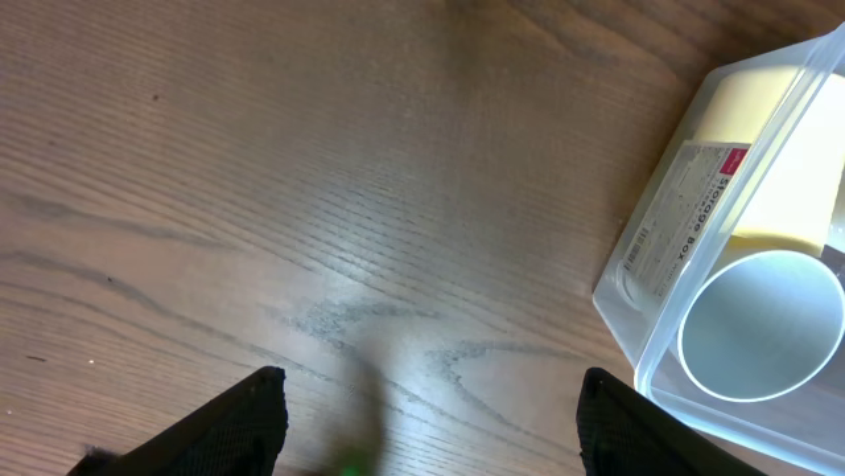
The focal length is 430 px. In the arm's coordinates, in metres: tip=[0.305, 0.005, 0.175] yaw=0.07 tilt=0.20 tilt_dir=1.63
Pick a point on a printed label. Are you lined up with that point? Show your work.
Printed label: pixel (705, 165)
Going straight down, the gripper lands at: (424, 218)
Gap right in the picture ≈ 0.138 m
Gap up in the picture ≈ 0.039 m
Picture right, in the arm's axes = (cos(yaw), sin(yaw)) = (cos(0.07), sin(0.07)) = (0.998, 0.070)
Picture up, in the arm's axes = (-sin(yaw), cos(yaw)) = (-0.070, 0.998)
Move = gap right × picture right + gap up × picture up = 0.138 × (0.998, 0.070) + 0.039 × (-0.070, 0.998) = (0.135, 0.049) m
New position = tip + move = (0.305, 0.005) + (0.135, 0.049) = (0.440, 0.054) m
Length of the move = √(0.135² + 0.049²) = 0.144 m
Lined up (within 0.02 m)? 0.144 ≥ 0.02, so no
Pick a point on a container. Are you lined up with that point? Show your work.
Container: pixel (806, 425)
Going straight down, the gripper lands at: (424, 218)
Gap right in the picture ≈ 0.282 m
Gap up in the picture ≈ -0.153 m
Picture right, in the arm's axes = (cos(yaw), sin(yaw)) = (cos(0.07), sin(0.07)) = (0.998, 0.070)
Picture up, in the arm's axes = (-sin(yaw), cos(yaw)) = (-0.070, 0.998)
Move = gap right × picture right + gap up × picture up = 0.282 × (0.998, 0.070) + (-0.153) × (-0.070, 0.998) = (0.292, -0.133) m
New position = tip + move = (0.305, 0.005) + (0.292, -0.133) = (0.597, -0.128) m
Length of the move = √(0.292² + (-0.133)²) = 0.321 m
Lined up (within 0.02 m)? 0.321 ≥ 0.02, so no
